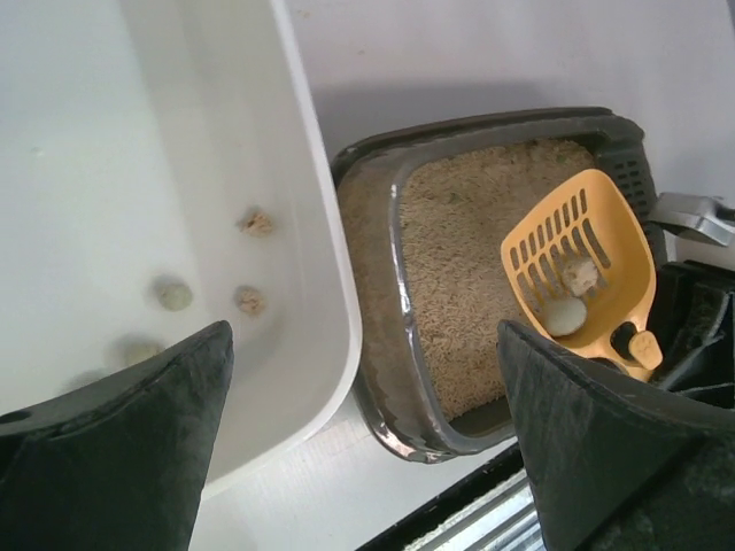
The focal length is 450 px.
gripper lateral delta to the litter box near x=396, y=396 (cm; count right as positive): 2.0
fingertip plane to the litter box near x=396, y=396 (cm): 5.1
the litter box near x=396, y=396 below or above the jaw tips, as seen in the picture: below
